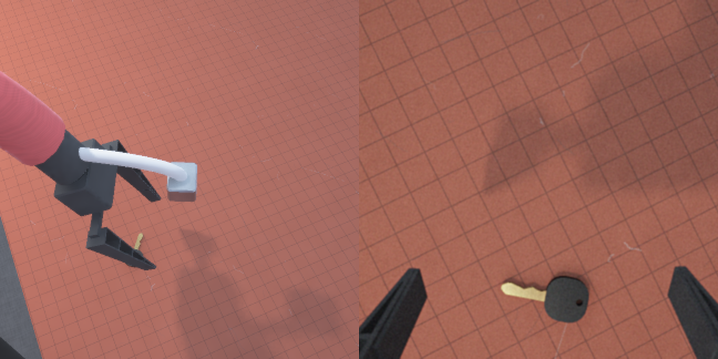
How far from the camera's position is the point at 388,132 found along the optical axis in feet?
0.558

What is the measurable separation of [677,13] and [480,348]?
23.2 cm

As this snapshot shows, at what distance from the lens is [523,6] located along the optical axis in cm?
17.3

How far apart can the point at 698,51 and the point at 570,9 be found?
82 mm

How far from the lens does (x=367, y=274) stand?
0.551 ft

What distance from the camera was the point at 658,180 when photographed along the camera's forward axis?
0.561 feet

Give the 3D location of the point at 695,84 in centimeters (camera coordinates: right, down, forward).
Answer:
(9.6, -5.8, 17.3)

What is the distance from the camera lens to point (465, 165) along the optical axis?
17.0 cm

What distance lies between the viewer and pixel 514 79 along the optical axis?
0.172 metres

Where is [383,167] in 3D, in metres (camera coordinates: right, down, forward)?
(-0.089, -0.007, 0.170)

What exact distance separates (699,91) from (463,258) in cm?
17.4

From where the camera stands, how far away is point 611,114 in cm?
17.2

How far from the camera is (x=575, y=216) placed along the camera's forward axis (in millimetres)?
170

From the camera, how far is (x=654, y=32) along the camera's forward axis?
173 millimetres

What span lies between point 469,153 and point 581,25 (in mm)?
102

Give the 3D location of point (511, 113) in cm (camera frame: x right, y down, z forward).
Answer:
(-1.6, -3.9, 17.1)
